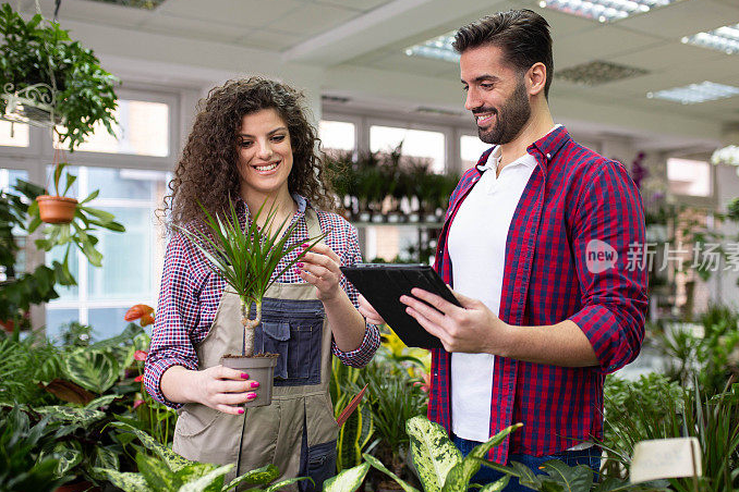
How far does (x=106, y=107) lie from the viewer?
299cm

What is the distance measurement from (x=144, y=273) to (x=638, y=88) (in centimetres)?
601

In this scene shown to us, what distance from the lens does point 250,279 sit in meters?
1.36

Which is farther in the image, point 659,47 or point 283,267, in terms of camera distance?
point 659,47

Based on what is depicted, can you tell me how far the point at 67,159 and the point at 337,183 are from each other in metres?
4.94

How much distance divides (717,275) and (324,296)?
8922mm

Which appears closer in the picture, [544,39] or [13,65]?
[544,39]

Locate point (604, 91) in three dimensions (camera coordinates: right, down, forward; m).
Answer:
(2.84, -1.87, 8.11)

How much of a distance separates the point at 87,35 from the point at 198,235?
4.78m

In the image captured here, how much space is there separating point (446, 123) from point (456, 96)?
44.6 inches

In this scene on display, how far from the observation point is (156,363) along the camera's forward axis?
1515 millimetres

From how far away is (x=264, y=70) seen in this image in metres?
6.55

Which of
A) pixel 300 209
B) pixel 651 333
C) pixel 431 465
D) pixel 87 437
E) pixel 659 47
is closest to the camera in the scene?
pixel 431 465

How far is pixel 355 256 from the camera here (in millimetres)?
1807

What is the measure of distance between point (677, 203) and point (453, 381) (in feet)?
31.2

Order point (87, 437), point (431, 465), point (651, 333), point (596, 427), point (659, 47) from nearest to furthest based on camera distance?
point (431, 465) < point (596, 427) < point (87, 437) < point (651, 333) < point (659, 47)

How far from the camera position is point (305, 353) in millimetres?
1621

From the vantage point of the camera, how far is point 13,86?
2857mm

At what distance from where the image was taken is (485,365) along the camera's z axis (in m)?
1.50

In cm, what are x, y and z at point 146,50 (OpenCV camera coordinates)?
(-194, -170, 596)

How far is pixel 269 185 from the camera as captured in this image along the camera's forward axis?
165 cm

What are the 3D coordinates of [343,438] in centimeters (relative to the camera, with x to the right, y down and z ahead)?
(-10, 76, 267)

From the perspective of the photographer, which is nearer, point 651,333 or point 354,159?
point 651,333
